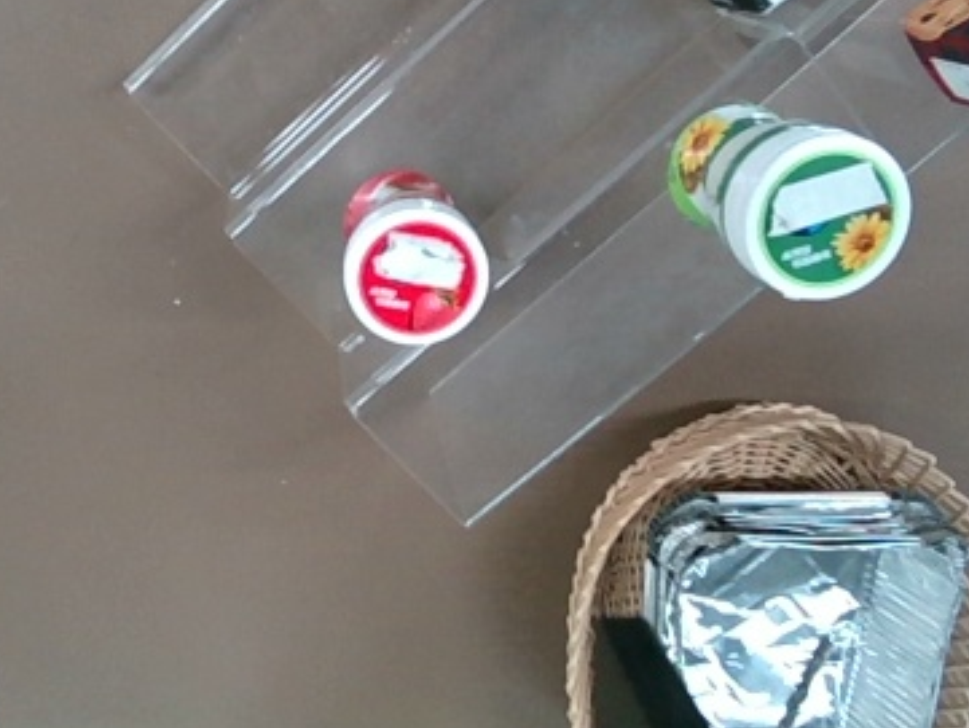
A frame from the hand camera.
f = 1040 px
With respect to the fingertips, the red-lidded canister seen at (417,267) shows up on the right side of the frame.
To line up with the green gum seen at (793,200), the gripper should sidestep right.
